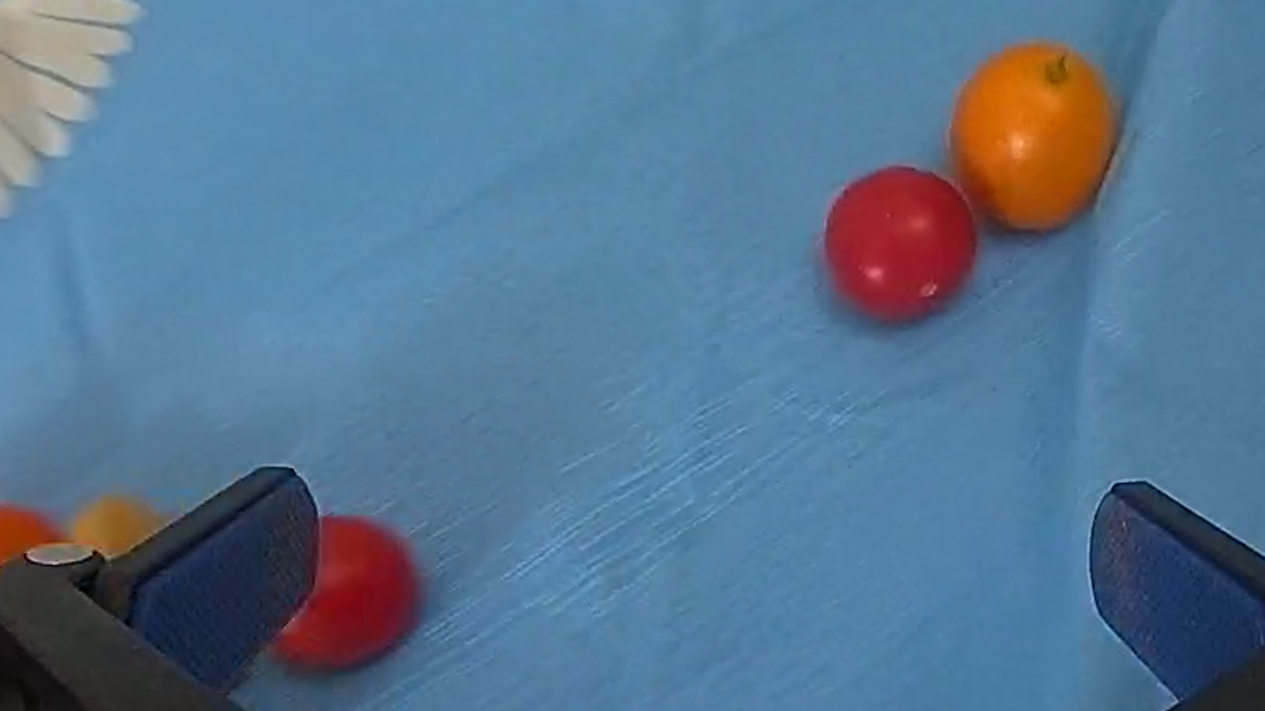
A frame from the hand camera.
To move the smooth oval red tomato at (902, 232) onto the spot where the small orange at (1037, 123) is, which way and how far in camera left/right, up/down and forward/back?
Right by 2.6 cm; up by 2.1 cm; back by 0.1 cm.

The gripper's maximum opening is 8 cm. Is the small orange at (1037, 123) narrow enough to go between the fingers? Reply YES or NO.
YES.

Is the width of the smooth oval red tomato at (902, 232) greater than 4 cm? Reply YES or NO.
NO.

